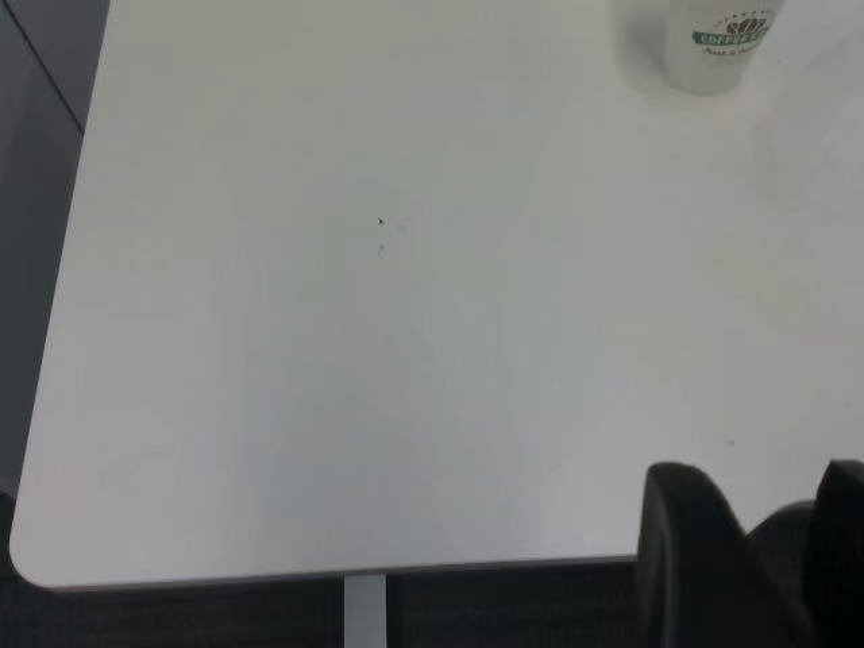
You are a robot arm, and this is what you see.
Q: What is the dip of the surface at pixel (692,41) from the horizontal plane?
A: approximately 82°
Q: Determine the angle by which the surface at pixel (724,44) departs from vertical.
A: approximately 5°
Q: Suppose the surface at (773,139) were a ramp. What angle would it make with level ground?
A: approximately 0°
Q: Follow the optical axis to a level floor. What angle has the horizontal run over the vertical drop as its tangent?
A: approximately 28°
